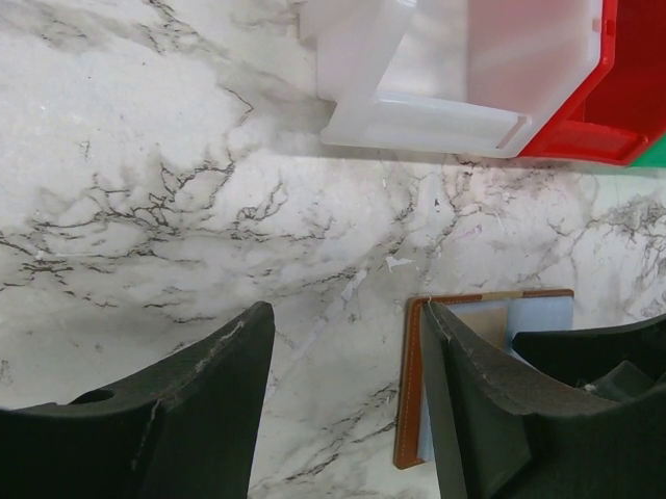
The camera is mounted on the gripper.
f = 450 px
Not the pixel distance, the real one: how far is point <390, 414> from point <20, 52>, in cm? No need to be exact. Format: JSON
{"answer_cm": 24}
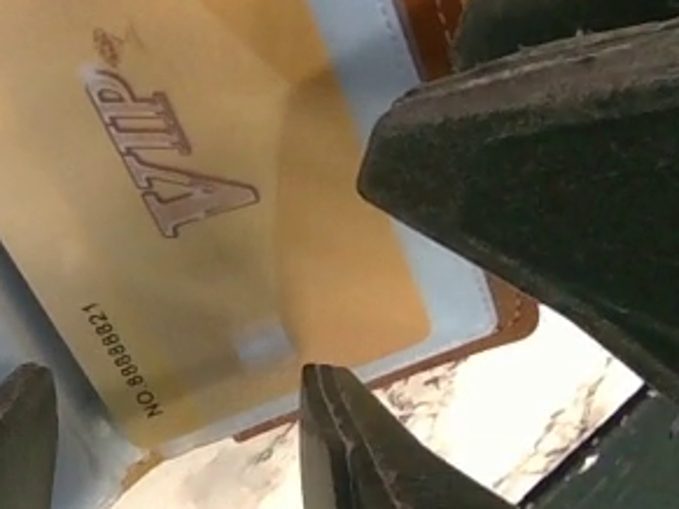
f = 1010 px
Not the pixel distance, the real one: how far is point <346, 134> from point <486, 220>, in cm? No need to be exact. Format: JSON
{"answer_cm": 4}
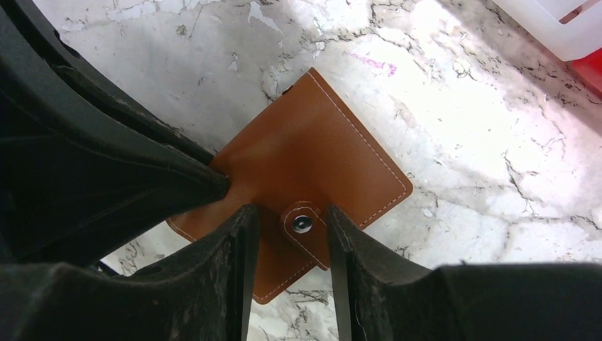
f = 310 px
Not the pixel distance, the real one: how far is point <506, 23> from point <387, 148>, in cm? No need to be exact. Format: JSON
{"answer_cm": 8}
